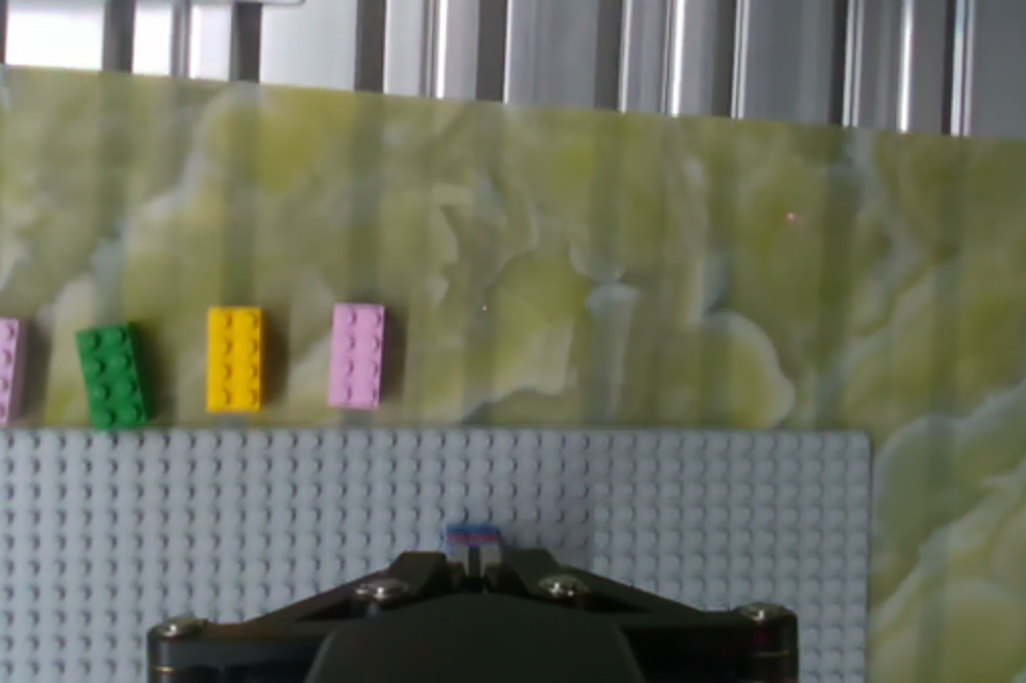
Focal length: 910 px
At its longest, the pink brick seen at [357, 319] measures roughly 3 centimeters.
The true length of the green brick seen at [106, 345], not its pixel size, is 3 centimeters.
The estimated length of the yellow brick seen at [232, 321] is 3 centimeters.
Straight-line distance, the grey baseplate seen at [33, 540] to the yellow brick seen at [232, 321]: 9 centimeters.
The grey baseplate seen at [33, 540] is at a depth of 29 centimeters.
